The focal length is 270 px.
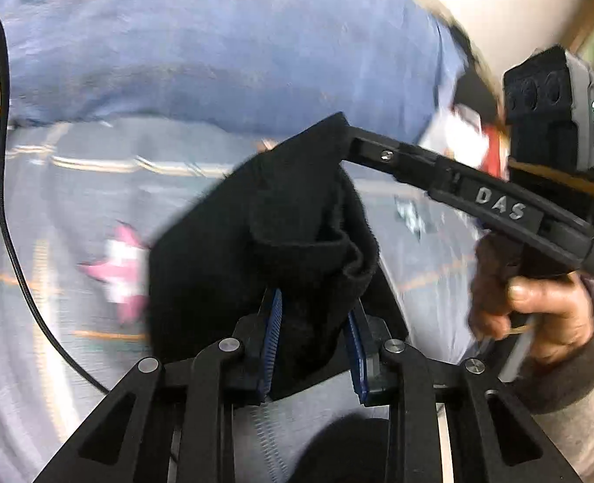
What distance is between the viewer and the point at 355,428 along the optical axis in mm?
216

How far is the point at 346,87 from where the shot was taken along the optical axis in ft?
1.627

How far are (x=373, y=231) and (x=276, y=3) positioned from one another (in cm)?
42.3

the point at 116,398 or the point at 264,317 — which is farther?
the point at 264,317

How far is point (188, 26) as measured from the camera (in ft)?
0.939

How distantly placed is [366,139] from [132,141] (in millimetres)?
332

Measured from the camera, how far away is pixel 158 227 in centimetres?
23.9

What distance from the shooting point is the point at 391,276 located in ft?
1.179

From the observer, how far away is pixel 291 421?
0.643 ft

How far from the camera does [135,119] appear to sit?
0.325m

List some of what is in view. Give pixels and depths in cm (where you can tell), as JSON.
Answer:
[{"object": "grey patterned bedspread", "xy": [72, 207]}, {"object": "large blue checked pillow", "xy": [203, 41], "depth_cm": 31.4}, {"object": "black fabric pants", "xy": [269, 230]}]

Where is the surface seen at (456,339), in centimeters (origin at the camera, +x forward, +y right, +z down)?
(37.3, 26.4, 16.7)

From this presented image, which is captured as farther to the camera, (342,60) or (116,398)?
(342,60)

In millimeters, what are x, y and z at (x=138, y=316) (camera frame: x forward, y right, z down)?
(183, -127, 60)

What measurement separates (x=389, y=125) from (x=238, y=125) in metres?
0.390

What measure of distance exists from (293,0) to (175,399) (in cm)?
53.8

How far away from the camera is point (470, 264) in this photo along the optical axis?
1.721 ft

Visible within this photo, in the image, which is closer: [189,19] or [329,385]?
[329,385]
